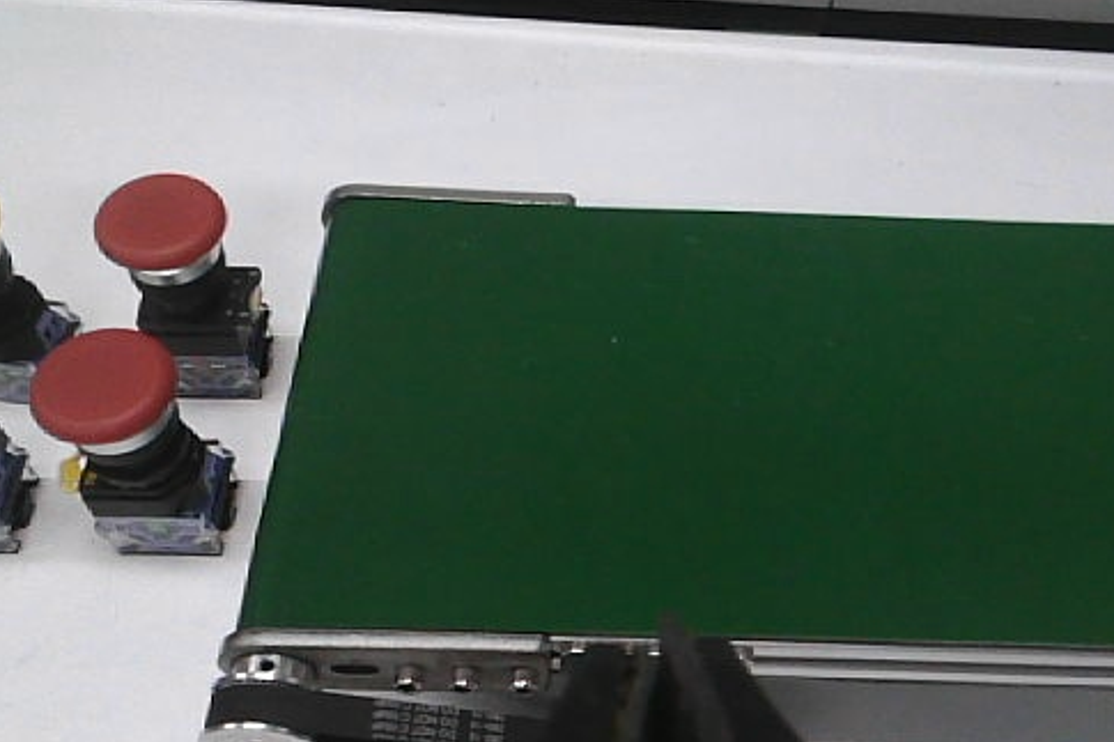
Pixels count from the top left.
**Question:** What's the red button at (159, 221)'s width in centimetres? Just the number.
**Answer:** 3.8

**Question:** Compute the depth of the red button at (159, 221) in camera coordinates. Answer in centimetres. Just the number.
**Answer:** 34.2

